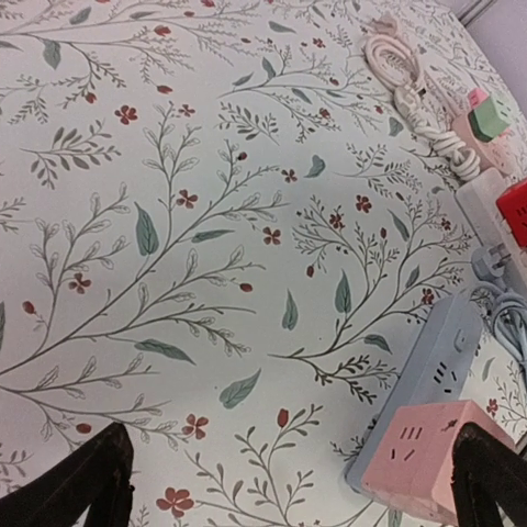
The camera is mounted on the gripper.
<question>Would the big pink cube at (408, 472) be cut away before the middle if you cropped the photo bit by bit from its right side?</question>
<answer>yes</answer>
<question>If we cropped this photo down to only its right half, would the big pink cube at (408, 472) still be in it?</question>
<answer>yes</answer>
